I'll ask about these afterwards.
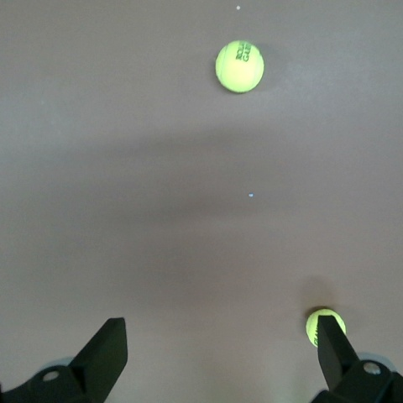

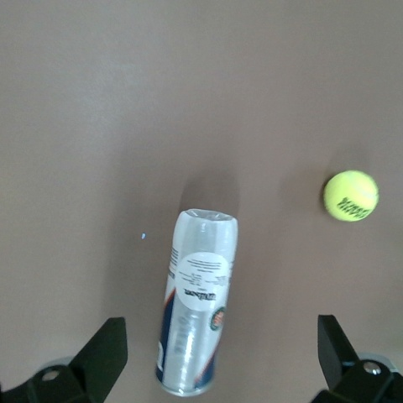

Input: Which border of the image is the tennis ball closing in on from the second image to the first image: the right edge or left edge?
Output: Left edge
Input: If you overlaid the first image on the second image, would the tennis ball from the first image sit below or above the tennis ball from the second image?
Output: Above
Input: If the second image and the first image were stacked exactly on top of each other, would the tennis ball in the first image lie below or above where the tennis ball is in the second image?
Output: Above
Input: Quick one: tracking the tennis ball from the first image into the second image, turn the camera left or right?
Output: Right
